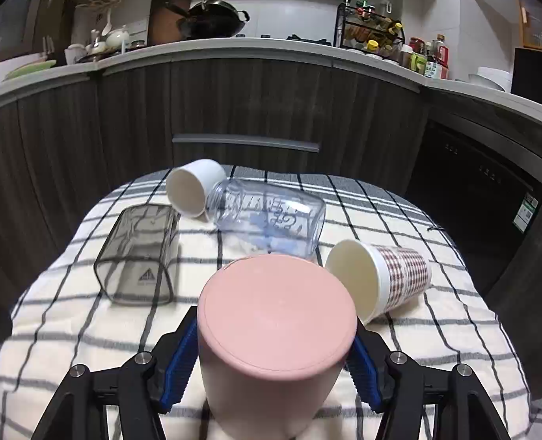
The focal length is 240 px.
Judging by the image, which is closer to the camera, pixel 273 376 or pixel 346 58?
pixel 273 376

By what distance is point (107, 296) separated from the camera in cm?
17.9

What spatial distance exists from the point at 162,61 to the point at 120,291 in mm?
923

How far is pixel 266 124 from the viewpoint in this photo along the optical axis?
872 mm

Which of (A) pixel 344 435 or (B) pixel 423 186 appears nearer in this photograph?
(A) pixel 344 435

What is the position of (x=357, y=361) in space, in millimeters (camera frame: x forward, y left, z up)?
(74, -32, -51)

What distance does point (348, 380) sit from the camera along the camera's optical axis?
0.15 m

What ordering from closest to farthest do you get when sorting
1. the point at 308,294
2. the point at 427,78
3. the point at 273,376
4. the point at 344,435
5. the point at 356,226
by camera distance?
1. the point at 273,376
2. the point at 308,294
3. the point at 344,435
4. the point at 356,226
5. the point at 427,78

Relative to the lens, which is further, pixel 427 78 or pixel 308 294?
pixel 427 78

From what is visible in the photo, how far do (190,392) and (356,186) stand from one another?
43.2cm

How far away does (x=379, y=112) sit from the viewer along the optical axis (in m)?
0.80

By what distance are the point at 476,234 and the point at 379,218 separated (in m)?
0.41

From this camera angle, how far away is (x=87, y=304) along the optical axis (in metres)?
0.17

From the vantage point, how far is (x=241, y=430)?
8.9 cm

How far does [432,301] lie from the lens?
0.22 meters

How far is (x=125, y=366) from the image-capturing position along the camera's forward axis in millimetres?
58

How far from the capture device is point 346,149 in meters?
0.90

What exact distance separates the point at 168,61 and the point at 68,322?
0.94 m

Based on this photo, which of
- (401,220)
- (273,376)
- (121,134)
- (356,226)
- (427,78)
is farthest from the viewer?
(121,134)

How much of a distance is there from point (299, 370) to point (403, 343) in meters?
0.17

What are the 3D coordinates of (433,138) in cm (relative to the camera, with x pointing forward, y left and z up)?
(71.4, -59.4, 32.0)

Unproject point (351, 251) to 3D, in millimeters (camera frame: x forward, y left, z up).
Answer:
(190, -66, -25)

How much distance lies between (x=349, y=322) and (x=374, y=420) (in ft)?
0.39
